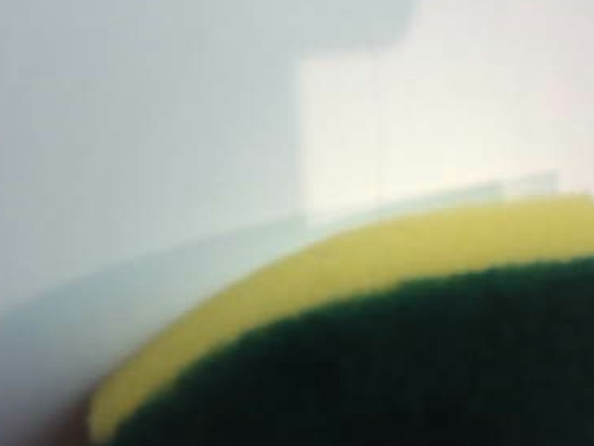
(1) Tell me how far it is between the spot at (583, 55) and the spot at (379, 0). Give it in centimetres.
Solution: around 3.7 cm
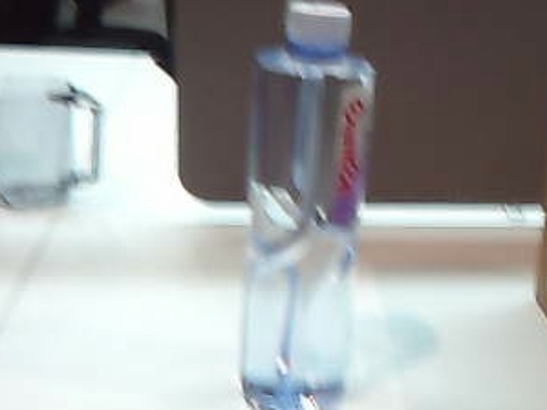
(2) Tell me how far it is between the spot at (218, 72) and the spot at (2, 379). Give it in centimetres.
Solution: around 29.7 cm
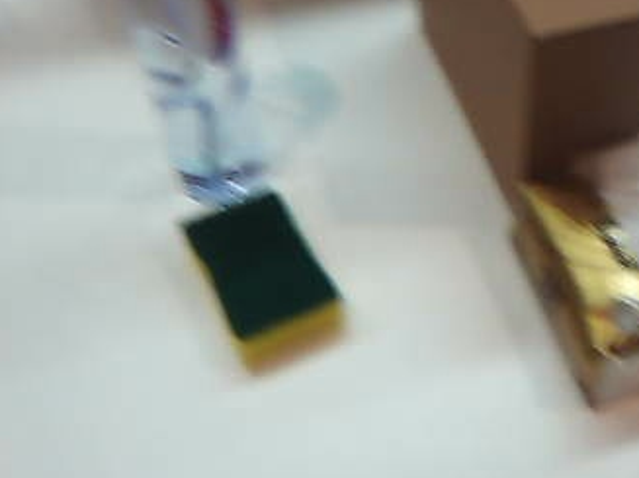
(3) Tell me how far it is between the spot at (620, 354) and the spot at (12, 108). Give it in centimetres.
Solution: around 49.3 cm
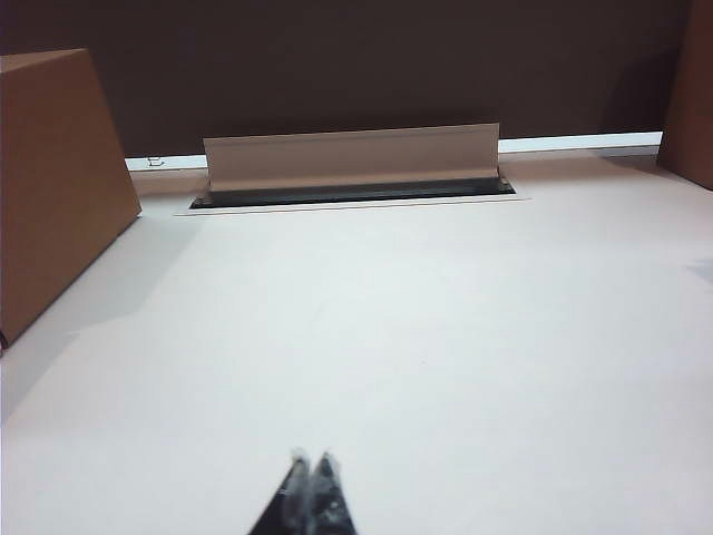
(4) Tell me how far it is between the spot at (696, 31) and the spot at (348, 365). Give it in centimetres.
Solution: around 52.9 cm
